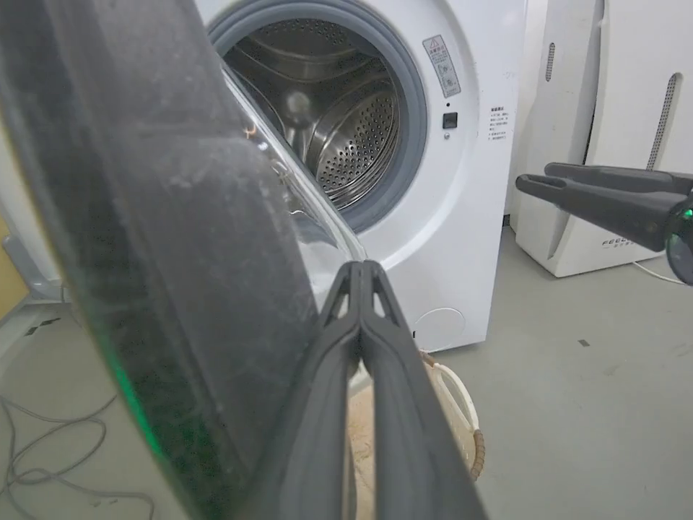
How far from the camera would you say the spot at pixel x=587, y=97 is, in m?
0.689 m.

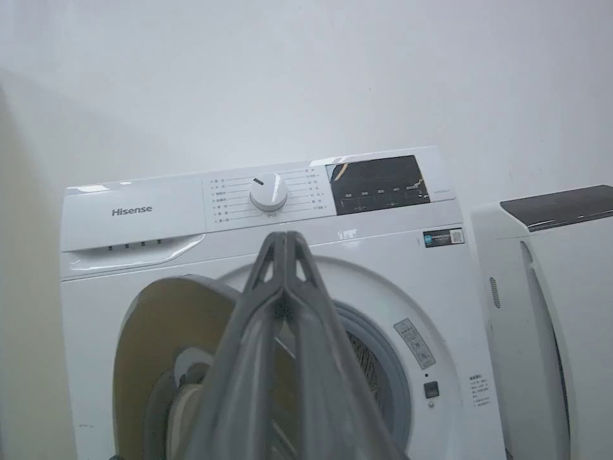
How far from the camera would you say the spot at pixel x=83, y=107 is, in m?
0.875 m.

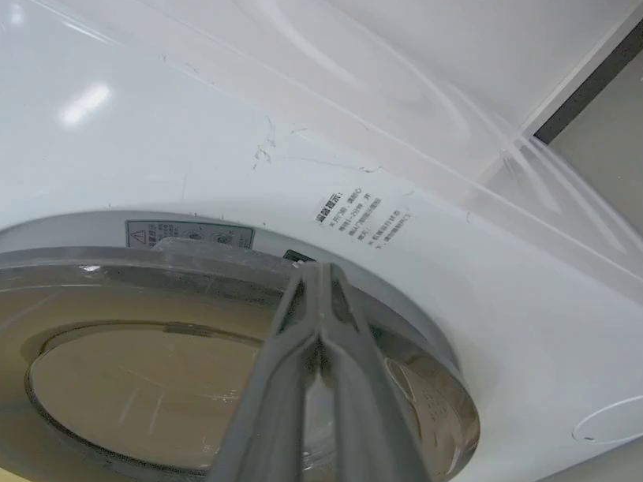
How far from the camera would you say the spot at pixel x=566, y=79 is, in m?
0.672 m.

